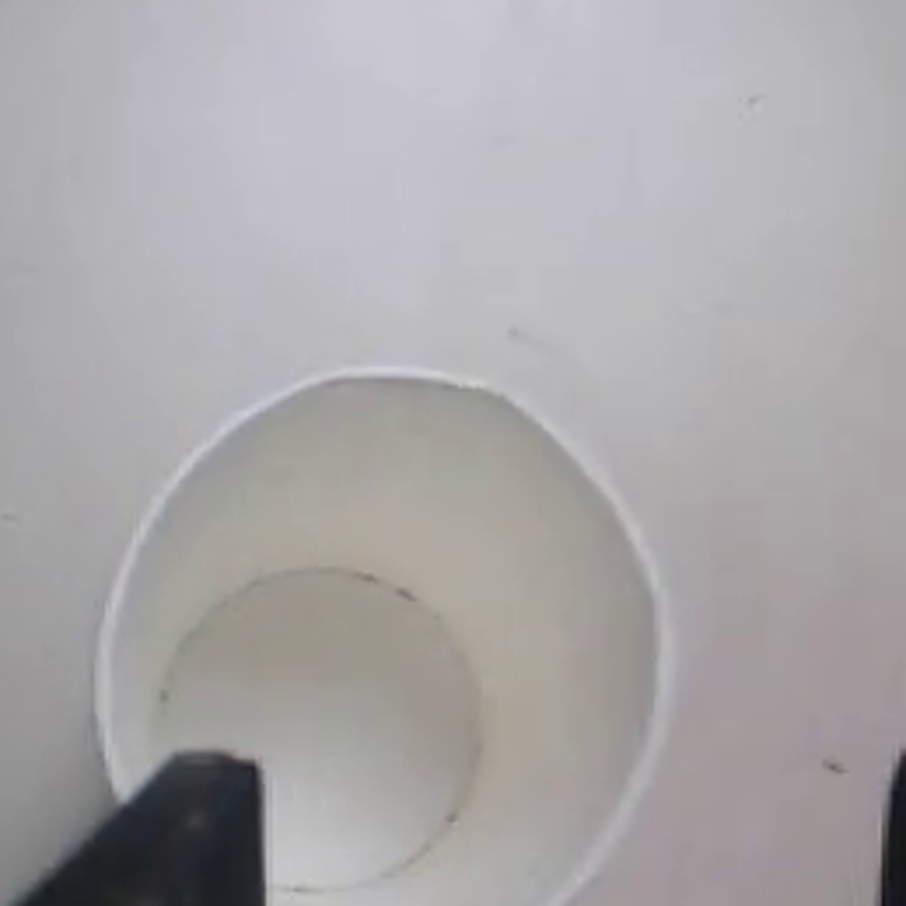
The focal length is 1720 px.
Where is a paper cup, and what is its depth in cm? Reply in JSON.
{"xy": [383, 592], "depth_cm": 29.5}
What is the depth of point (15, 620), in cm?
28.4
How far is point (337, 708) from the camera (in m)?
0.287
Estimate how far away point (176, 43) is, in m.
0.327
